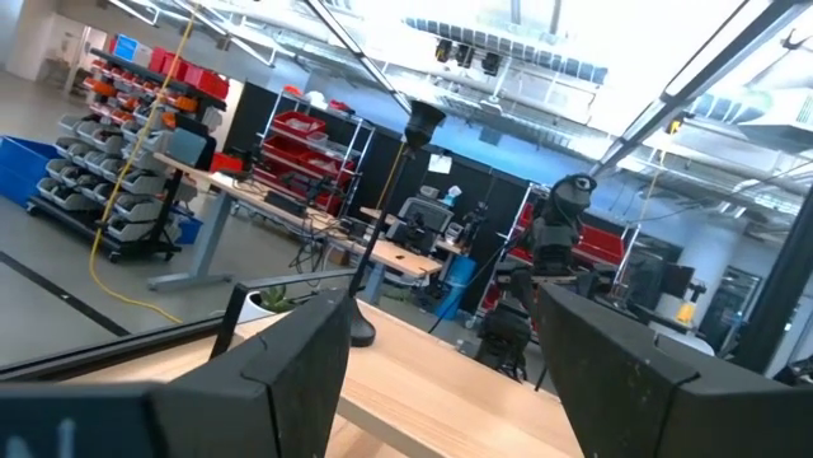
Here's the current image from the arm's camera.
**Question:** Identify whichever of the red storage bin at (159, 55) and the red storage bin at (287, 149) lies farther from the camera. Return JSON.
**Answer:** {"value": "red storage bin at (287, 149)"}

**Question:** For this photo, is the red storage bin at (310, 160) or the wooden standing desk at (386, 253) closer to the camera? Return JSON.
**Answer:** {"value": "wooden standing desk"}

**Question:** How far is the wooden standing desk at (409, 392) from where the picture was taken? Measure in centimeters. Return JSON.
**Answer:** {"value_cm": 30}

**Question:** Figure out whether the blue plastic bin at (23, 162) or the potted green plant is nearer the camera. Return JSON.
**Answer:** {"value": "potted green plant"}

